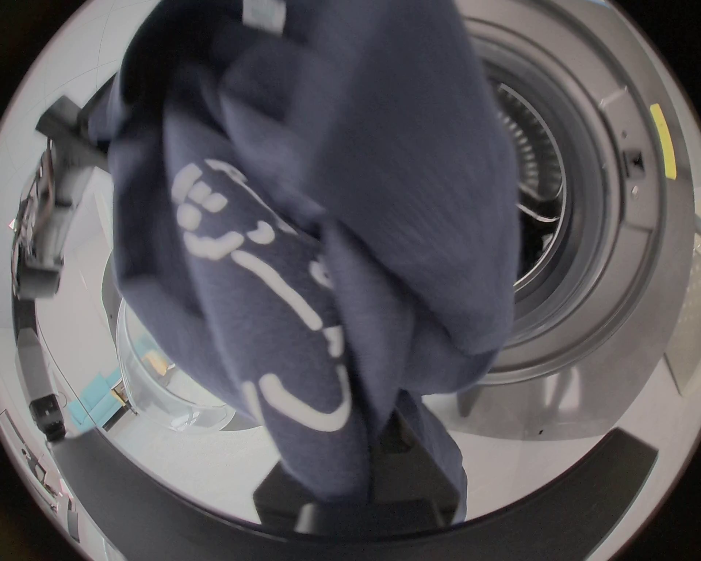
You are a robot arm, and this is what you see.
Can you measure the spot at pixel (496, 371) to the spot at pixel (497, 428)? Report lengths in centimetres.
approximately 18.9 centimetres
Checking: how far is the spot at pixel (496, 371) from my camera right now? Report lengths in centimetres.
approximately 19.5 centimetres
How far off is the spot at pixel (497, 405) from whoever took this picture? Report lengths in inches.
approximately 8.5 inches
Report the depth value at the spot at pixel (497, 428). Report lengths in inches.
approximately 9.5 inches
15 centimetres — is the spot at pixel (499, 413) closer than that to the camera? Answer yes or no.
no
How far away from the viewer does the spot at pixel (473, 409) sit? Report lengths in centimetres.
approximately 25.2 centimetres
